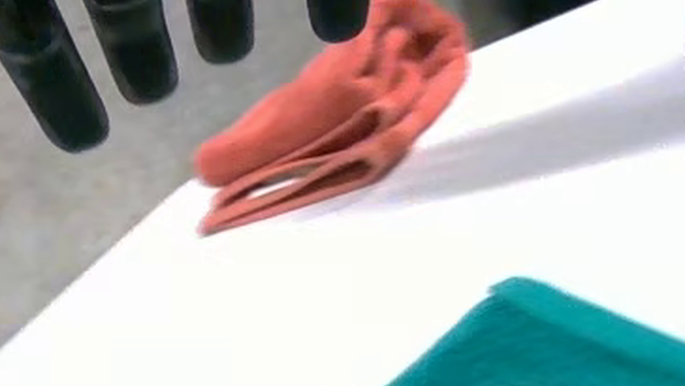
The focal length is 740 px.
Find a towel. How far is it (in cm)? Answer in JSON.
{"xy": [334, 132], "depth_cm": 53.7}
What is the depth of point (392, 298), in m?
0.35
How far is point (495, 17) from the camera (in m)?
1.65
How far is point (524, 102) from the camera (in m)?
0.48
